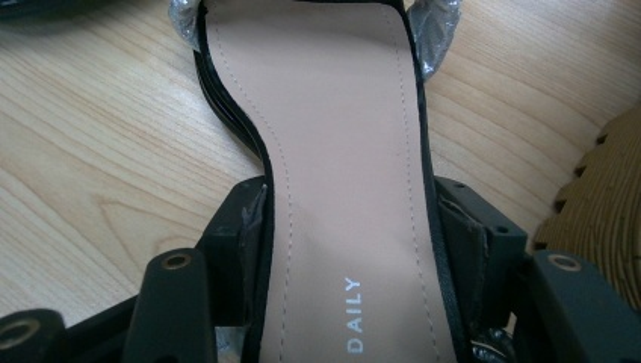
Query: Which one is closer up, the point at [247, 117] or the point at [535, 324]?
Result: the point at [535, 324]
Query: distance camera the point at [247, 85]
Report lengths in metres.
Result: 0.101 m
Query: Of the point at [297, 47] and the point at [49, 71], which one is farther from the camera?
Result: the point at [49, 71]
Query: Give me the range from the camera to the point at [336, 20]. Report lengths in metres.
Result: 0.110 m
Query: Tell me the distance from the viewpoint to the point at [581, 215]. Report lengths in metres.
Result: 0.106 m
